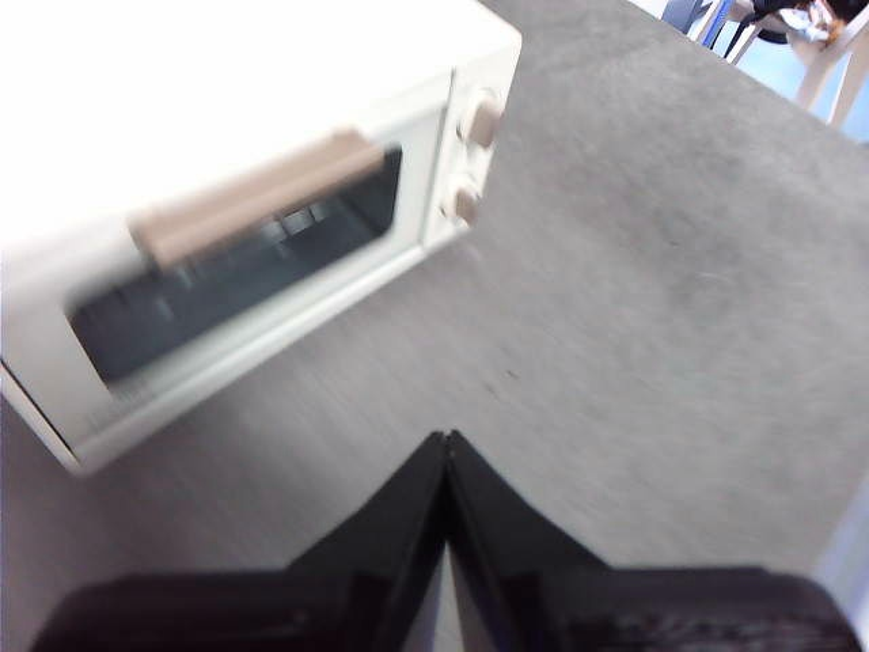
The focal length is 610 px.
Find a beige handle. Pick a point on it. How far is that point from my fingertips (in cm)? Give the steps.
Where the fingertips would meet: at (449, 475), depth ≈ 12.3 cm
Beige handle: at (188, 227), depth ≈ 28.9 cm
Ahead = object depth − fingertip depth = 28.9 − 12.3 = 16.6 cm
Right of the fingertips ≈ -12.1 cm
Down from the fingertips ≈ -7.6 cm
Distance = √(ahead² + right² + down²) = √(16.6² + (-12.1)² + (-7.6)²) = 21.9 cm
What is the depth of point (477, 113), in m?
0.429
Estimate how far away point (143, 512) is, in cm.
39.3
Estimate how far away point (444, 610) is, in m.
0.391
